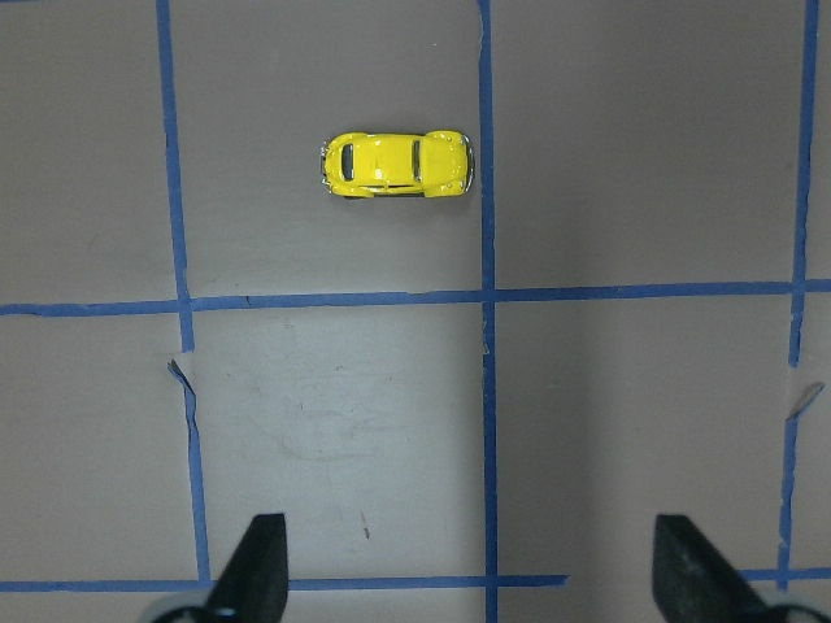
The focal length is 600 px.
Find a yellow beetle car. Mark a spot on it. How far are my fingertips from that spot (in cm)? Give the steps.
Where the fingertips would meet: pixel (465, 529), depth: about 16.0 cm
Yellow beetle car: pixel (361, 165), depth: about 43.0 cm
Ahead = object depth - fingertip depth = 43.0 - 16.0 = 27.0 cm
Right of the fingertips: about -5.3 cm
Down from the fingertips: about -16.4 cm
Total distance = sqrt(ahead^2 + right^2 + down^2) = sqrt(27.0^2 + (-5.3)^2 + (-16.4)^2) = 32.0 cm
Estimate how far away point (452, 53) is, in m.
0.454
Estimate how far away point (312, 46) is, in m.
0.455
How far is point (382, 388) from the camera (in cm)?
48.5
